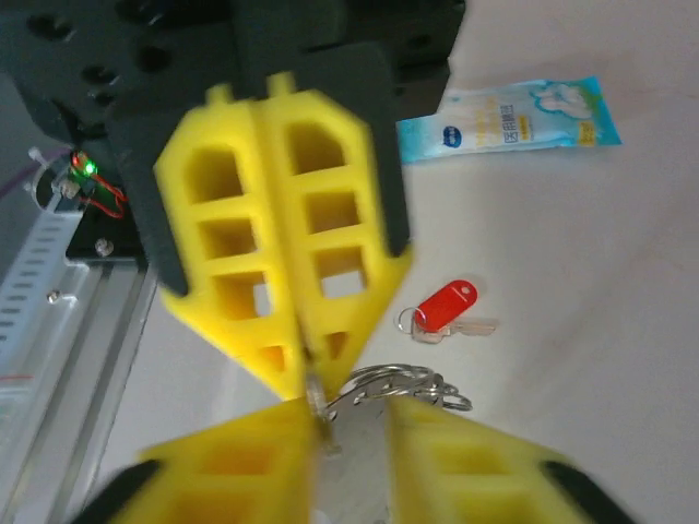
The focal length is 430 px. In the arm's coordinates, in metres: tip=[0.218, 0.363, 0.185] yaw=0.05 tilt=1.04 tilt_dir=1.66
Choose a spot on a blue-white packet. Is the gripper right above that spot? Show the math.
Blue-white packet: pixel (537, 114)
Spot straight below the gripper: (373, 487)
Error right in the image: about 0.145 m
Error up in the image: about 0.273 m
Image right, in the arm's axes = (cos(yaw), sin(yaw)) = (cos(0.05), sin(0.05)) = (0.999, 0.050)
Image up, in the arm's axes = (-sin(yaw), cos(yaw)) = (-0.050, 0.999)
Move = error right * image right + error up * image up = 0.145 * (0.999, 0.050) + 0.273 * (-0.050, 0.999) = (0.131, 0.280) m
New position = tip + move = (0.218, 0.363) + (0.131, 0.280) = (0.349, 0.643) m
Length of the move = sqrt(0.131^2 + 0.280^2) = 0.309 m
Lined up (within 0.02 m)? 0.309 >= 0.02, so no
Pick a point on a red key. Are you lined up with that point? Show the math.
Red key: pixel (440, 310)
Spot straight below the gripper: (373, 487)
Error right in the image: about 0.048 m
Error up in the image: about 0.105 m
Image right, in the arm's axes = (cos(yaw), sin(yaw)) = (cos(0.05), sin(0.05)) = (0.999, 0.050)
Image up, in the arm's axes = (-sin(yaw), cos(yaw)) = (-0.050, 0.999)
Move = error right * image right + error up * image up = 0.048 * (0.999, 0.050) + 0.105 * (-0.050, 0.999) = (0.043, 0.107) m
New position = tip + move = (0.218, 0.363) + (0.043, 0.107) = (0.261, 0.470) m
Length of the move = sqrt(0.043^2 + 0.107^2) = 0.115 m
Lined up (within 0.02 m)? 0.115 >= 0.02, so no
